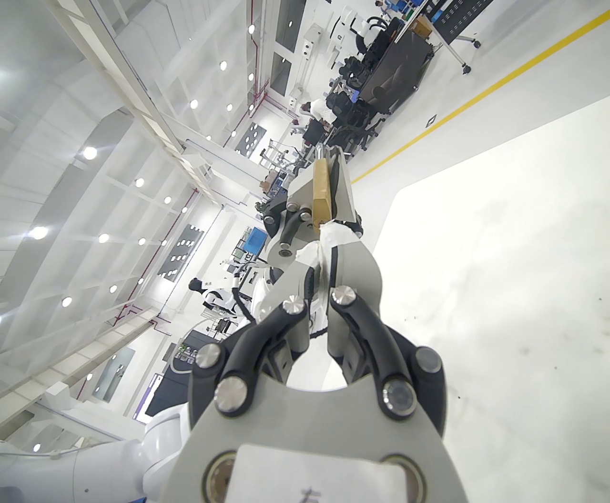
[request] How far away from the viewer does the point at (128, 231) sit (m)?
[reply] 4.852 m.
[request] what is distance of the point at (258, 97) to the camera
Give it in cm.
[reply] 648.3 cm.
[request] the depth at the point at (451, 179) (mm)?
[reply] 483 mm.
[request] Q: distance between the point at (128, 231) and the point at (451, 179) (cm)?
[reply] 607.9 cm.
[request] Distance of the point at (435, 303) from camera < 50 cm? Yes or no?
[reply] Yes.
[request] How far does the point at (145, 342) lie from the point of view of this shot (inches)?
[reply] 214.6 in.
